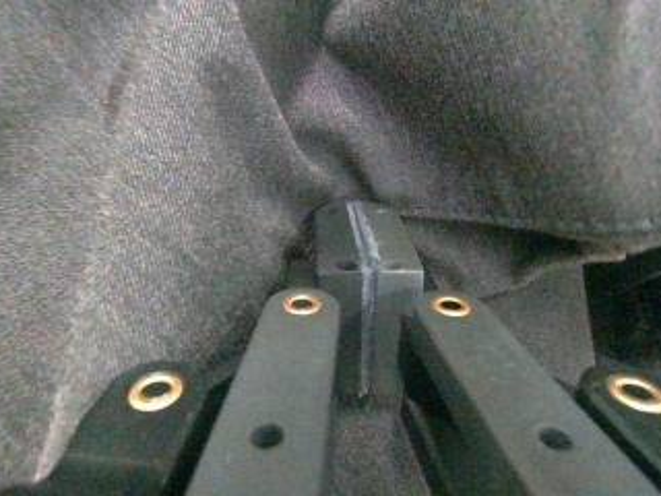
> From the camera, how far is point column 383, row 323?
88mm
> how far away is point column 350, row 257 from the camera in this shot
92mm
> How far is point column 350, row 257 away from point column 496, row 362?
37mm
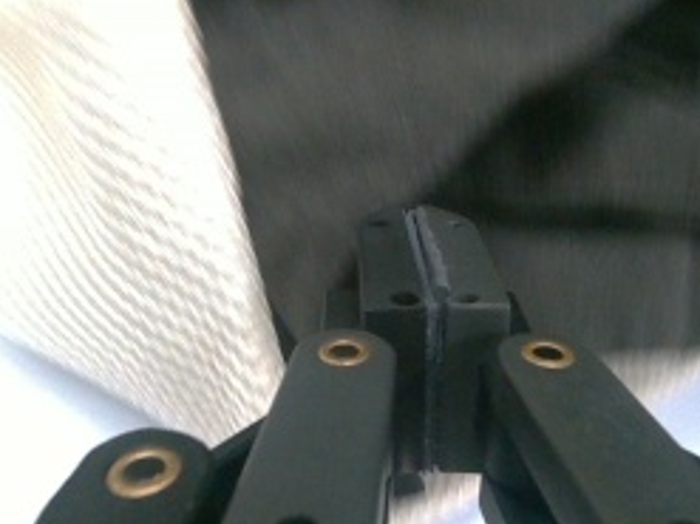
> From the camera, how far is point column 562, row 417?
64mm
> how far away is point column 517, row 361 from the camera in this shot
75mm
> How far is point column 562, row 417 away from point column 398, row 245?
47mm
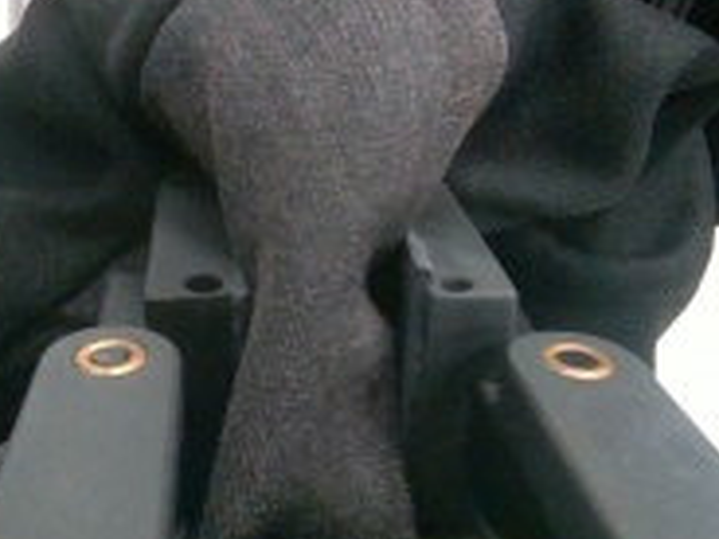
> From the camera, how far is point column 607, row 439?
71mm
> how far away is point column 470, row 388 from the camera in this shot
90mm
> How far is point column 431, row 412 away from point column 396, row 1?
44mm
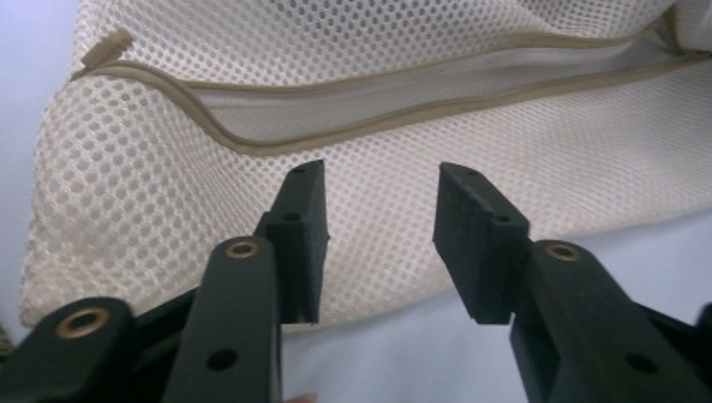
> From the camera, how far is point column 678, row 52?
222mm
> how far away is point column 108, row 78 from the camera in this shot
111mm
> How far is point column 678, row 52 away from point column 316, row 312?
271mm
